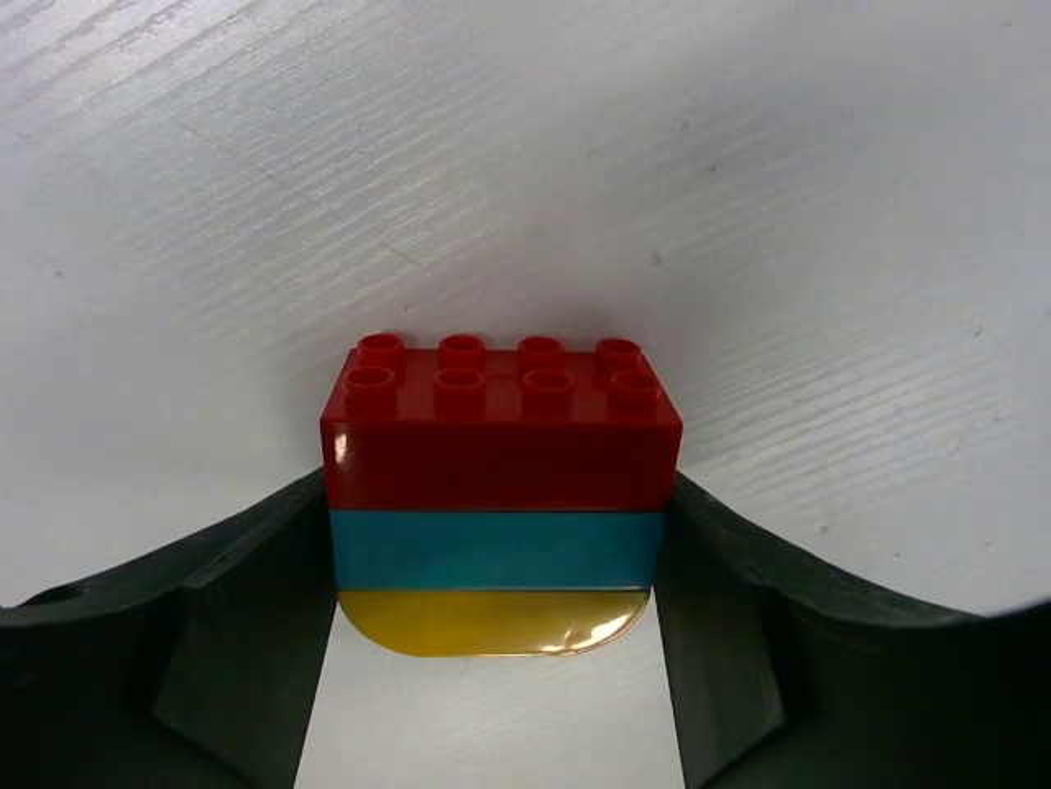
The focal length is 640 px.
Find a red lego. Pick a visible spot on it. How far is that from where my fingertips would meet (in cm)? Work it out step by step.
Where the fingertips would meet: pixel (495, 477), depth ≈ 14.9 cm
Red lego: pixel (462, 426), depth ≈ 10.8 cm
Ahead = object depth - fingertip depth = 10.8 - 14.9 = -4.1 cm
Right of the fingertips ≈ -0.4 cm
Down from the fingertips ≈ -1.3 cm
Total distance = sqrt(ahead^2 + right^2 + down^2) = sqrt((-4.1)^2 + (-0.4)^2 + (-1.3)^2) = 4.3 cm
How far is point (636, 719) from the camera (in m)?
0.199
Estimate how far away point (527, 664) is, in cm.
18.4
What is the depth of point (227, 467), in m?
0.147
